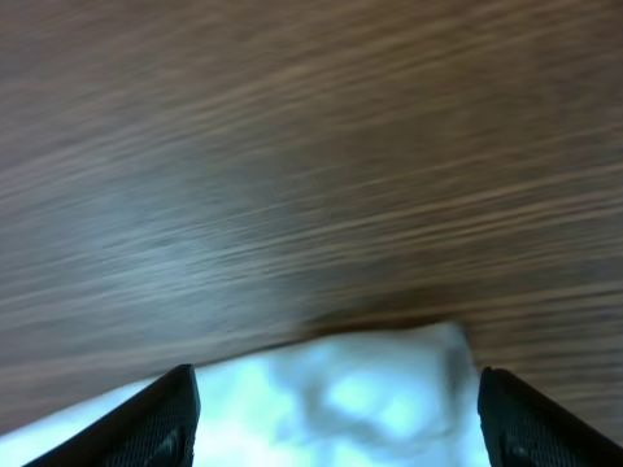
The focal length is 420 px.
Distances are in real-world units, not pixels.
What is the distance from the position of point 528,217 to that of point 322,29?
0.243 ft

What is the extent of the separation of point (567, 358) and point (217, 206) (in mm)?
104

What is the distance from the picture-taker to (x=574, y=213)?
9.7 cm

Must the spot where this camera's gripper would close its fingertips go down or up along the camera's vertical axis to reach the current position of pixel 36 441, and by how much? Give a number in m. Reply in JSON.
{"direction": "down", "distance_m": 0.039}

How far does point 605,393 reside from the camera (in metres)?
0.098

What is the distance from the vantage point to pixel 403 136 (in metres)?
0.110

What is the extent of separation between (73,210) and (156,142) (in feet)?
0.129

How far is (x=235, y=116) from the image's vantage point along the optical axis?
12.5cm

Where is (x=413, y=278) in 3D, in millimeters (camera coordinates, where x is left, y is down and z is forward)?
(-27, 12, 111)

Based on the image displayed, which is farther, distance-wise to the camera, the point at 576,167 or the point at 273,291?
the point at 273,291

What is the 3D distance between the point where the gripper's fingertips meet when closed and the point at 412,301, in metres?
0.030

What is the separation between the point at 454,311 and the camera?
10.8cm

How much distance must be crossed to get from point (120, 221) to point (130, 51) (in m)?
0.053

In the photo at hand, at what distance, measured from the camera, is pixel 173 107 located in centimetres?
13.1

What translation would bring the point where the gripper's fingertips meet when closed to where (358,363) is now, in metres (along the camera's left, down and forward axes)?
(-0.005, 0.001, 0.020)

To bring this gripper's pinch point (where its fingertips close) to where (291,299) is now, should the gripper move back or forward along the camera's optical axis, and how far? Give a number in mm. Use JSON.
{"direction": "forward", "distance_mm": 28}

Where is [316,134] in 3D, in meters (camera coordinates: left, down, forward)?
(-0.002, -0.028, 0.117)

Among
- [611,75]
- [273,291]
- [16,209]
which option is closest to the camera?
[611,75]

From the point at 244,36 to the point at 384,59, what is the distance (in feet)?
0.137

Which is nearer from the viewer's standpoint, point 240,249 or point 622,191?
point 622,191

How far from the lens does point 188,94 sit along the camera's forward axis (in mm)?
129

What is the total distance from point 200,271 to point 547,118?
105 mm

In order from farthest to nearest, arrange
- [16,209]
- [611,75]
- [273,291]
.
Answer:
[16,209] → [273,291] → [611,75]

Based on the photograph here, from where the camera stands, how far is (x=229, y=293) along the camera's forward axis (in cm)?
12.9

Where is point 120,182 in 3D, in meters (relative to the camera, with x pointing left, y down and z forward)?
(0.061, -0.016, 0.139)

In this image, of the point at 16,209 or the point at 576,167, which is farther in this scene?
the point at 16,209

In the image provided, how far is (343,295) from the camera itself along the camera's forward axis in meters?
0.118
